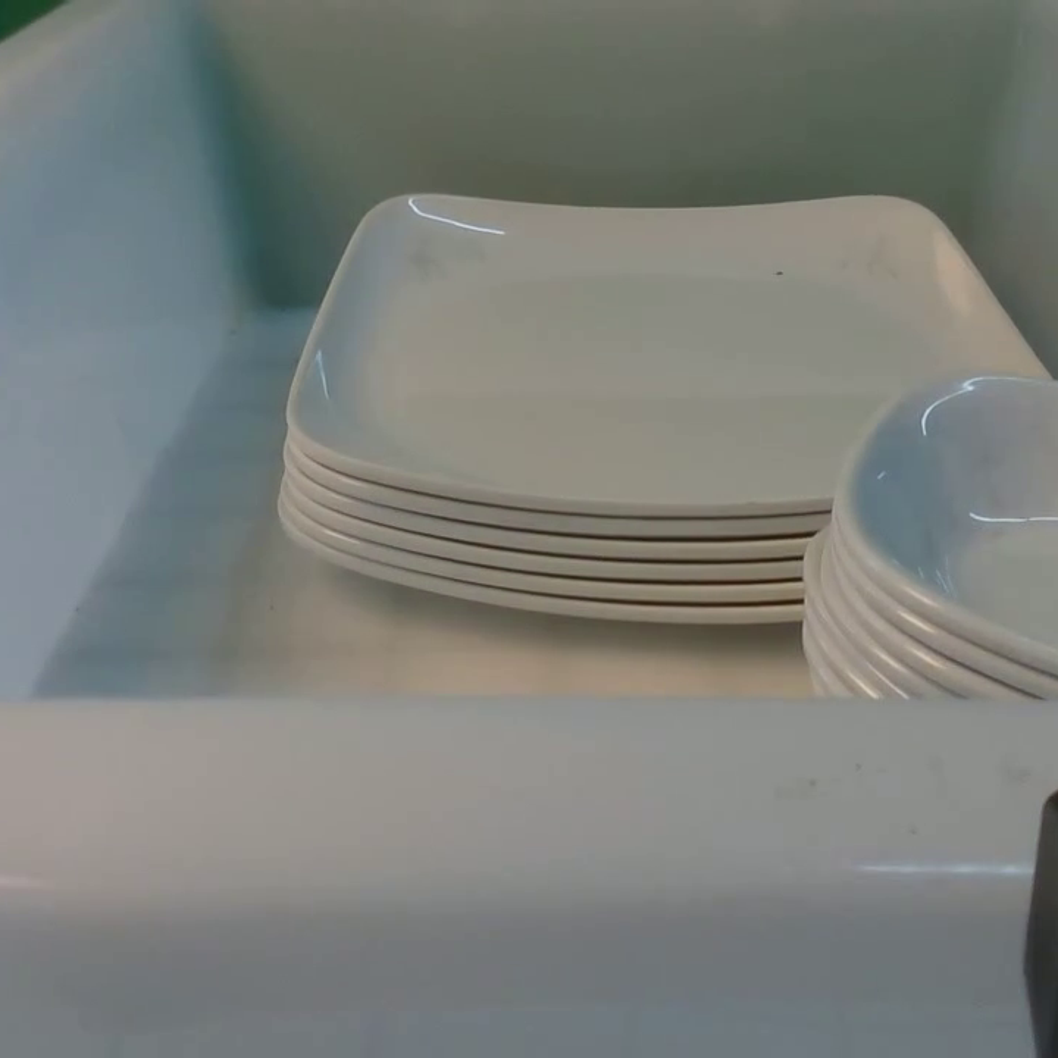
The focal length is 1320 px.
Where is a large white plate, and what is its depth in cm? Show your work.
Pixel: (587, 362)
Edges: (303, 355), (1035, 358)
Size in pixels = sqrt((1035 - 303)^2 + (358 - 355)^2) = 732 px
Real size ≈ 23.3 cm
Depth = focal length * real size / size in pixels = 1320 * 23.3 / 732 = 42.0 cm
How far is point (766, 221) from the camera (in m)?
0.55
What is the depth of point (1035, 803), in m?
0.15
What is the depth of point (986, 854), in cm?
14.8
